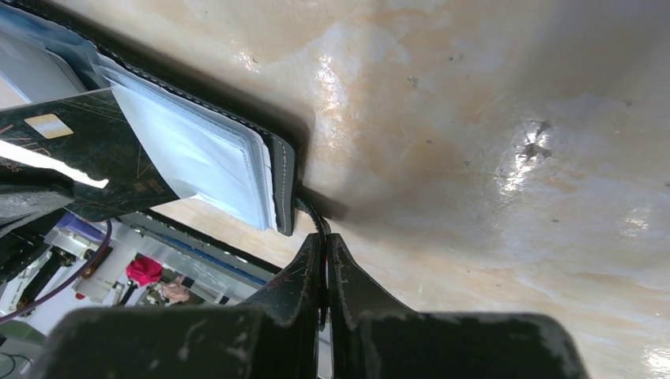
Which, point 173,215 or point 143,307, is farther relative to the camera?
point 173,215

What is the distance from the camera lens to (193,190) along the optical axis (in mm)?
160

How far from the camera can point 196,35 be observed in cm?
8.8

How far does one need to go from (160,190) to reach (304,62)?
4.77 inches

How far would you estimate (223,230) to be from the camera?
0.895 feet

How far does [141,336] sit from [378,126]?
0.069m

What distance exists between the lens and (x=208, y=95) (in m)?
0.110

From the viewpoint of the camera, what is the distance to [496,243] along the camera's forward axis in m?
0.108

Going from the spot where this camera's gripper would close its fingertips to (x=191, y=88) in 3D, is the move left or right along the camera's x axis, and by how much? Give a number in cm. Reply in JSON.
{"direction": "left", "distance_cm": 4.3}

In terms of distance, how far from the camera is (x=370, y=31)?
65 millimetres

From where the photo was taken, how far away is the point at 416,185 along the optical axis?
3.97 inches

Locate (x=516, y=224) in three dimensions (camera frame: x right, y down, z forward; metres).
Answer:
(0.051, 0.009, 0.096)

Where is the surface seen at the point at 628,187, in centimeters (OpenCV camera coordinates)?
(6.0, -0.1, 6.9)

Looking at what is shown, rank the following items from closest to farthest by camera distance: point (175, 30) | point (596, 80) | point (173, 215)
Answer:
point (596, 80) < point (175, 30) < point (173, 215)

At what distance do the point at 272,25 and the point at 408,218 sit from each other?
0.076 m

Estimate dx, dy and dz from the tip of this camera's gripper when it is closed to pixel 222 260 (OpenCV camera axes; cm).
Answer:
(-12.7, 5.9, 24.8)

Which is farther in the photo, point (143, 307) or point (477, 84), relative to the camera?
point (477, 84)

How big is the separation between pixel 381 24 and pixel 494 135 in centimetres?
3.3

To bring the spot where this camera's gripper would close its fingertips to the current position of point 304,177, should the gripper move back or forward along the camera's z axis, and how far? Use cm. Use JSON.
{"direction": "back", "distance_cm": 2.1}

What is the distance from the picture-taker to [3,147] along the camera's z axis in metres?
0.119

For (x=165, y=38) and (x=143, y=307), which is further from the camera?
(x=165, y=38)

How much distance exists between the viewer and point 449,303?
17.8 cm

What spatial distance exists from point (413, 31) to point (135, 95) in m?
0.092

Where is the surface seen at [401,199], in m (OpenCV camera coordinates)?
(0.022, 0.002, 0.112)

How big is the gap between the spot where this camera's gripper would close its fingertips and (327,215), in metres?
0.010

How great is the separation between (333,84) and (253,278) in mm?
357

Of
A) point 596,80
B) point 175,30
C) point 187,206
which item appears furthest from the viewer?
point 187,206
